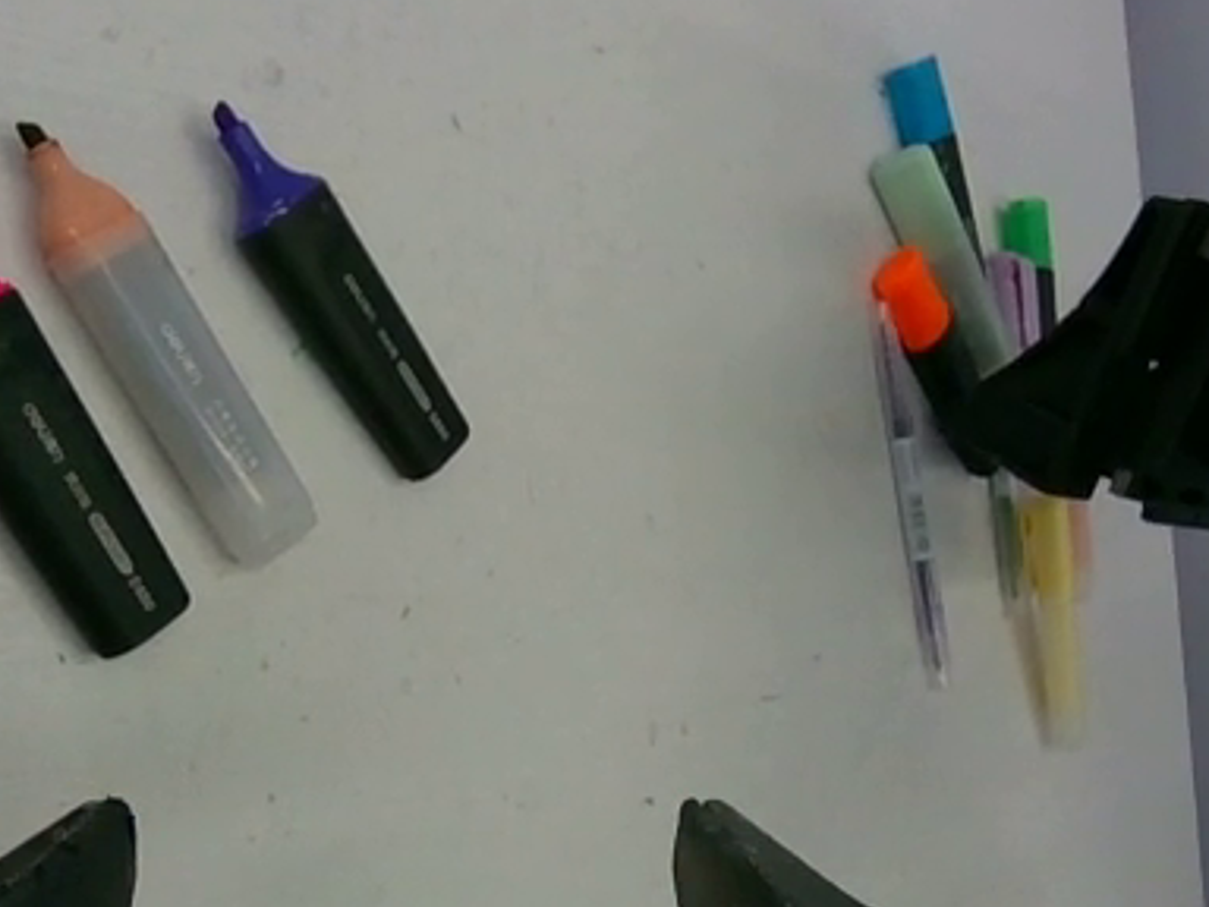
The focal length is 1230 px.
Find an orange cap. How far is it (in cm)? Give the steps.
Location: (905, 288)
Edges: (890, 260), (936, 342)
Size in the image = sqrt((936 - 890)**2 + (342 - 260)**2) = 94 px
Real size ~ 3.8 cm
Depth = focal length * real size / size in the image = 1230 * 3.8 / 94 = 49.7 cm
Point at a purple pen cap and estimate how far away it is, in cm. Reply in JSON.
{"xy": [269, 187], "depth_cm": 28.0}
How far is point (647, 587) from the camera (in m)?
0.379
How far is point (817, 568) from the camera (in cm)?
44.3
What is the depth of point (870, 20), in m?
0.495
